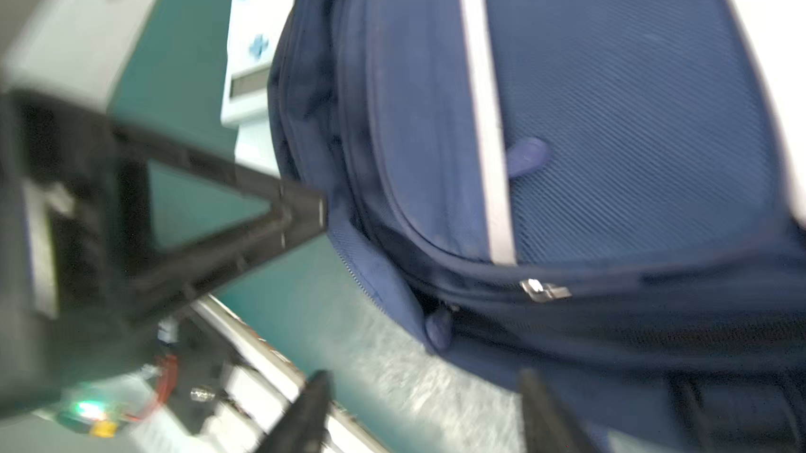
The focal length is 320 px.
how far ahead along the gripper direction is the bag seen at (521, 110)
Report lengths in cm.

The bag seen at (521, 110): 8.8 centimeters.

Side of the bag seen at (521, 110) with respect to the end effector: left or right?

Right, judging by the image.

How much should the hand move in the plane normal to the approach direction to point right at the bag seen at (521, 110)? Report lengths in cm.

Move the gripper 5.0 centimeters right and 5.8 centimeters up.

